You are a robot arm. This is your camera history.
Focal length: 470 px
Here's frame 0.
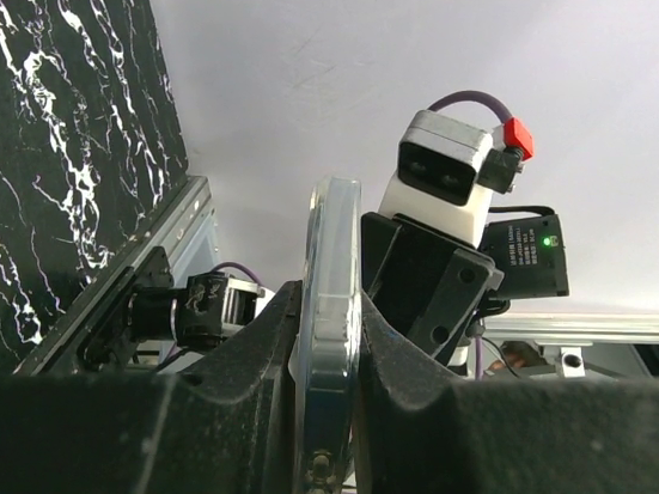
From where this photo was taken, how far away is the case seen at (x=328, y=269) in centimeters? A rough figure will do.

10 cm

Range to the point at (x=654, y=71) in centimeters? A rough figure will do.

58 cm

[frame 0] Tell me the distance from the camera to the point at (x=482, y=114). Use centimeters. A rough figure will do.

64 cm

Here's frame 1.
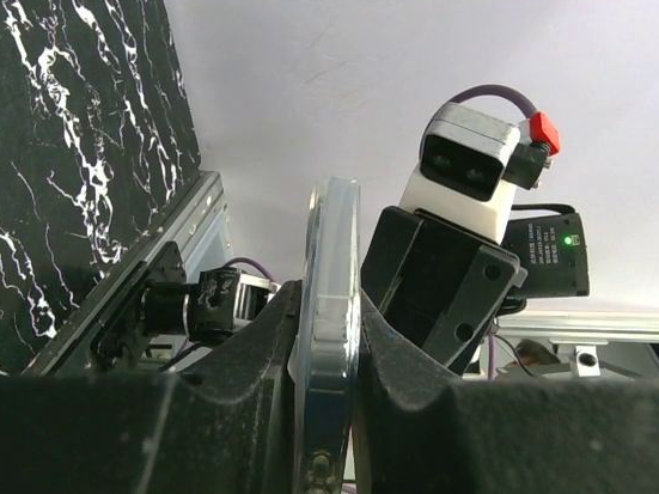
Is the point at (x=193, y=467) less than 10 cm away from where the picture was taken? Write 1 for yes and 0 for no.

1

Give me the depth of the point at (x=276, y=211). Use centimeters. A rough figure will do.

81 cm

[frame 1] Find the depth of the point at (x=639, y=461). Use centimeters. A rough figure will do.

3 cm

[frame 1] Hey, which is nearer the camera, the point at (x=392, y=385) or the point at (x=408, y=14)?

the point at (x=392, y=385)

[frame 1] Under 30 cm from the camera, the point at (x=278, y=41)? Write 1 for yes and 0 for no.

0

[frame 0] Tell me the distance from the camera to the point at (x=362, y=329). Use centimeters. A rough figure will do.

10 cm

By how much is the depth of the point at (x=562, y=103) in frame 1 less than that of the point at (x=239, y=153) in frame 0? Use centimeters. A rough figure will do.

12 cm

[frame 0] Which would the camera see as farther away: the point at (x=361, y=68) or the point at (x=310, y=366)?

the point at (x=361, y=68)

